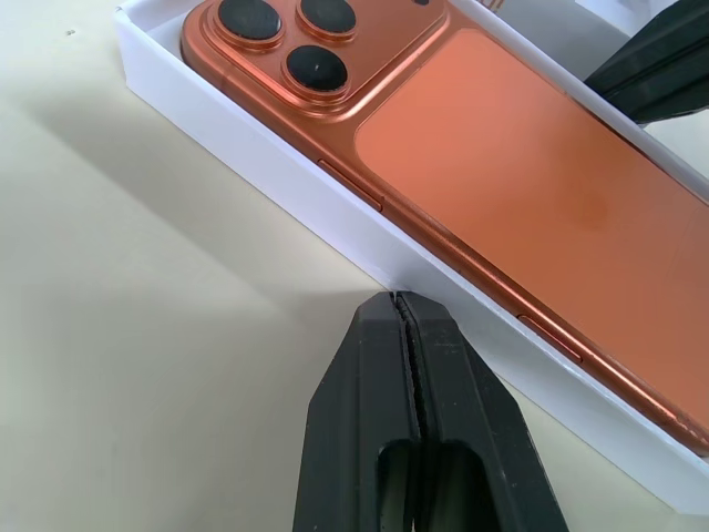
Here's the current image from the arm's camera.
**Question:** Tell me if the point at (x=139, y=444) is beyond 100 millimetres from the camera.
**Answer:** No

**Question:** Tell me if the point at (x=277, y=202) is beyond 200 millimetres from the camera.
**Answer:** No

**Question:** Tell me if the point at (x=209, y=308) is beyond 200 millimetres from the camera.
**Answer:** No

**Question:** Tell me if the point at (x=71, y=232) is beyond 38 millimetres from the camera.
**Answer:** Yes

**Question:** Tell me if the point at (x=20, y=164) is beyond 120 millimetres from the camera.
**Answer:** No

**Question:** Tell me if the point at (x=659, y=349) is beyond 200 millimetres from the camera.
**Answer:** No

